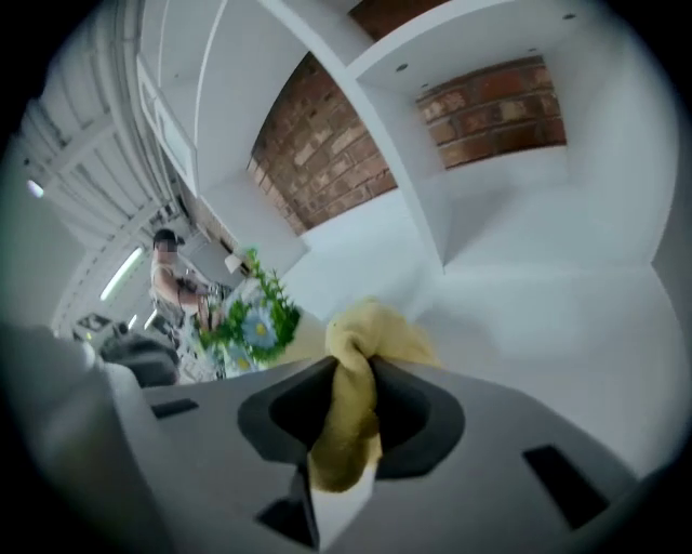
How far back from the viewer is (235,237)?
607mm

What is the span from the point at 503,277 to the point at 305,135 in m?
0.659

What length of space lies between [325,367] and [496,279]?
21.1 cm

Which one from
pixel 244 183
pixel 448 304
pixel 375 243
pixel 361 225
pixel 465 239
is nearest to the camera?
pixel 448 304

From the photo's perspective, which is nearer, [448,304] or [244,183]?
[448,304]

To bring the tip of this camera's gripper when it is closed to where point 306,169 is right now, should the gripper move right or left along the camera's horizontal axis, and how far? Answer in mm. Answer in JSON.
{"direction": "left", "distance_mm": 164}

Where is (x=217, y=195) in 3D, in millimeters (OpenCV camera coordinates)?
(-563, -341, 543)

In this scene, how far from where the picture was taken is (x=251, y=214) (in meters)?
0.650

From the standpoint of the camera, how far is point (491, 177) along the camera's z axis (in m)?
0.239

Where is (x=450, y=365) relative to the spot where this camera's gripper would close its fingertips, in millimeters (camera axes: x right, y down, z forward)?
(108, 37, 32)

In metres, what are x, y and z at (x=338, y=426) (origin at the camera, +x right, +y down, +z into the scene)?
(-0.007, 0.094, 0.080)

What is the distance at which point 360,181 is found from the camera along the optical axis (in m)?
0.499

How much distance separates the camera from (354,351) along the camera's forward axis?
0.099m

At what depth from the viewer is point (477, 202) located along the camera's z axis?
9.86 inches

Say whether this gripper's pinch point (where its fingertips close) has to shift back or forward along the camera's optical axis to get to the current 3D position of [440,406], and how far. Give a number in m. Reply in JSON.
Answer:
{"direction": "back", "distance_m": 0.060}

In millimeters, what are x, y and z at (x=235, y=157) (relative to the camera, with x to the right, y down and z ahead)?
(-448, -459, 477)

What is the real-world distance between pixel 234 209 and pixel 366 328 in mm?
782

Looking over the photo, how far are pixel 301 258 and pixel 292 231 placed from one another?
145mm

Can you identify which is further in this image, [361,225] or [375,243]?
[361,225]

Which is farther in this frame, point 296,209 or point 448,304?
point 296,209

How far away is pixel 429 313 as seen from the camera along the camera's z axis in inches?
7.60

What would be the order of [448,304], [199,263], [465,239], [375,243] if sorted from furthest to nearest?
[199,263] > [375,243] > [465,239] > [448,304]

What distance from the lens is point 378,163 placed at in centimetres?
42.5

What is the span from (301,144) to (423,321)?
2.175 ft

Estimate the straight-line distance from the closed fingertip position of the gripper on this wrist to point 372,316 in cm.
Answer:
3.3

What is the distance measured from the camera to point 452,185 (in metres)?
0.300

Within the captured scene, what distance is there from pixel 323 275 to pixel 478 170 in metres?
0.455
